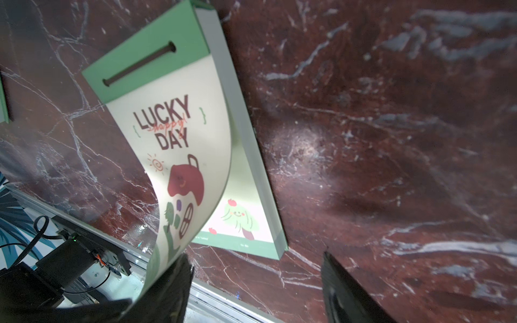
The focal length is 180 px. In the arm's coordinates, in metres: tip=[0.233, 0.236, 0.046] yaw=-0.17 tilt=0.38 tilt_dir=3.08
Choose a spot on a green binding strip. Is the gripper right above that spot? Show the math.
Green binding strip: pixel (145, 53)
Where the gripper would land: (271, 223)
Offset right in the image ≈ -0.064 m
Offset up in the image ≈ 0.089 m
Image right, in the arm's axes = (cos(yaw), sin(yaw)) = (cos(-0.17), sin(-0.17)) = (0.986, -0.169)
Image up, in the arm's axes = (-sin(yaw), cos(yaw)) = (0.169, 0.986)
Move = offset right × image right + offset up × image up = -0.064 × (0.986, -0.169) + 0.089 × (0.169, 0.986) = (-0.048, 0.099) m
Target = tip + move = (0.233, 0.236) + (-0.048, 0.099) = (0.185, 0.335) m
Length of the move = √((-0.048)² + 0.099²) = 0.110 m
Lined up (within 0.02 m)? 0.110 ≥ 0.02, so no
